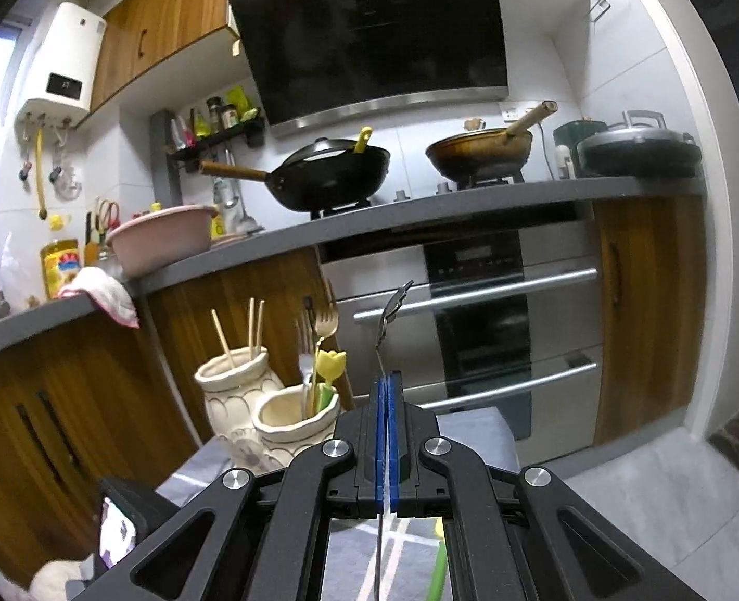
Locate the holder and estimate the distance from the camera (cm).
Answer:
(262, 404), 27.6 cm

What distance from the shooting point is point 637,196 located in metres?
0.49

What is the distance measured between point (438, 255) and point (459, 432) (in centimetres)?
34.3

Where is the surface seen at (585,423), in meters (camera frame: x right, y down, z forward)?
(0.549, 0.314, 0.640)

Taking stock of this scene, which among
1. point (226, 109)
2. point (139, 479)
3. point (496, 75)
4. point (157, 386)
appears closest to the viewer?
point (139, 479)

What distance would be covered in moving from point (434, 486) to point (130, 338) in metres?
0.79

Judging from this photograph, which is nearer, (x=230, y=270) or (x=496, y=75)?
(x=230, y=270)

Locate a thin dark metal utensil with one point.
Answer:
[389,320]

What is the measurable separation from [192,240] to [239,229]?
1.731 ft

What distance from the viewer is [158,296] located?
0.66 meters

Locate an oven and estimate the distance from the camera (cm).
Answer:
(480, 326), 61.1 cm

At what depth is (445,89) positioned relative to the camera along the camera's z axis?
37.44 inches

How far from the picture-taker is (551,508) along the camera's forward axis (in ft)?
0.17

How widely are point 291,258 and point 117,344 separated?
45.5cm

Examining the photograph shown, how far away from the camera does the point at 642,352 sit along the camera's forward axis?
58.3 centimetres

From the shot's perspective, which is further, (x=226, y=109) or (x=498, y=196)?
(x=226, y=109)

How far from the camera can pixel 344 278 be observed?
0.62 m

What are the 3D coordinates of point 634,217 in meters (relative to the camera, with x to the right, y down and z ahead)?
(0.592, -0.192, 0.522)

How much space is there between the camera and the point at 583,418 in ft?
2.09

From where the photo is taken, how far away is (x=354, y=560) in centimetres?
20.3
